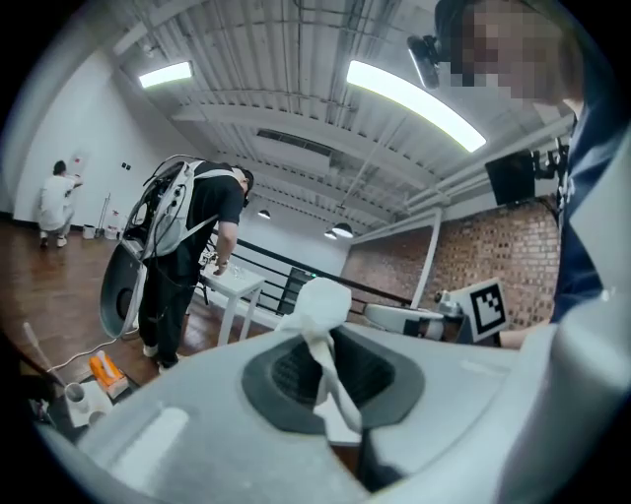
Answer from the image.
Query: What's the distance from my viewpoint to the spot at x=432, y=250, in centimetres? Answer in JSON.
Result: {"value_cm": 191}
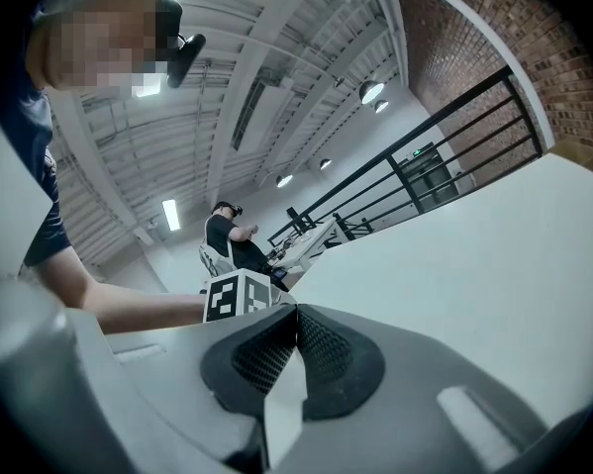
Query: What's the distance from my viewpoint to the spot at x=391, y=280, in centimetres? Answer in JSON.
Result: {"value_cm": 26}
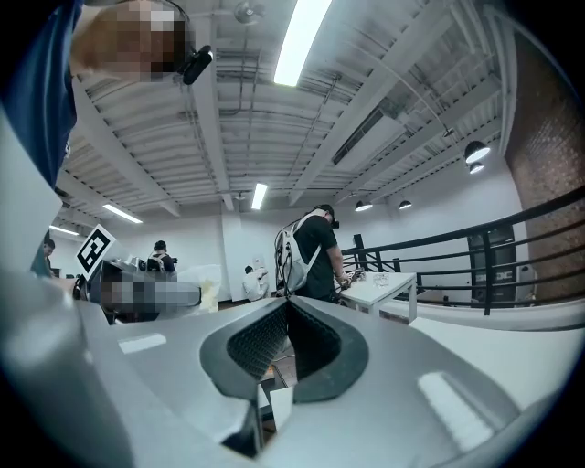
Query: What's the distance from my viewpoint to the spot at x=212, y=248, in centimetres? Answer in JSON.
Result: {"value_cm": 355}
